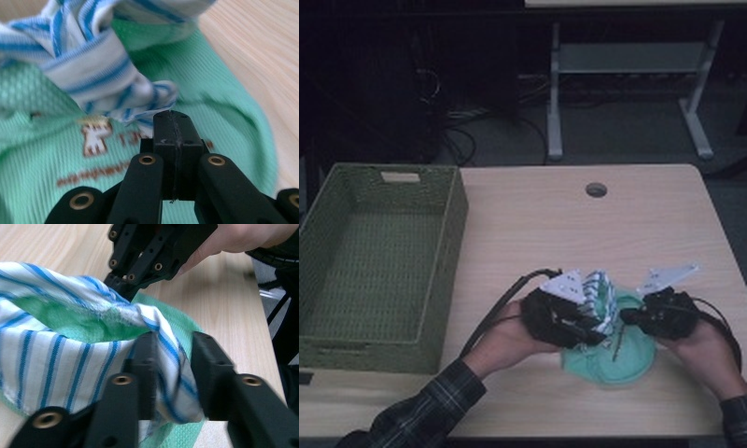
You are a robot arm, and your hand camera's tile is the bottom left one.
Measure the spot at column 175, row 291 to the blue-and-white striped cloth at column 51, row 359, straight line. Answer in m.
0.181 metres
How far into the scene is the blue-and-white striped cloth at column 51, row 359, counting from the camera, in m?
0.099 metres
does the camera sit more than 0.2 metres from the spot at column 226, row 271
Return a boolean.
True
What's the z-distance of the spot at column 235, row 276 from the camera, in m?
0.284 metres
What's the range from the camera to the spot at column 246, row 302, in m?
0.257 metres
Now find how far the spot at column 237, row 405 is from the spot at column 226, row 271. Answer in m.
0.262 metres
How far off is the spot at column 175, row 291 from whoever took this picture, in m?
0.248 metres
